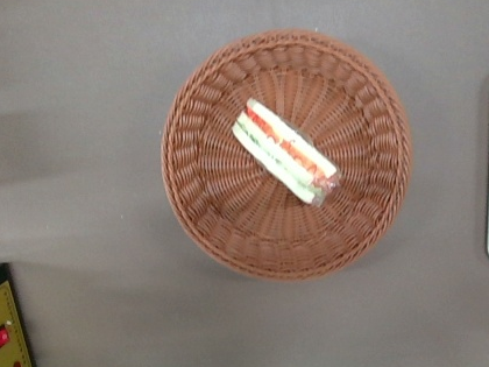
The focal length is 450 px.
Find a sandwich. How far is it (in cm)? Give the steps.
Position in the image: (285, 150)
Endpoints: (268, 170), (300, 134)
Span in pixels = sqrt((300 - 268)^2 + (170 - 134)^2) = 48 px
Actual span ≈ 5.1 cm
Distance from the camera = focal length * actual span / span in pixels = 450 * 5.1 / 48 = 47.8 cm
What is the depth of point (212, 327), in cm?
65.4
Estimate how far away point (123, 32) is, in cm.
54.0
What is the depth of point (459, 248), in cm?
61.8
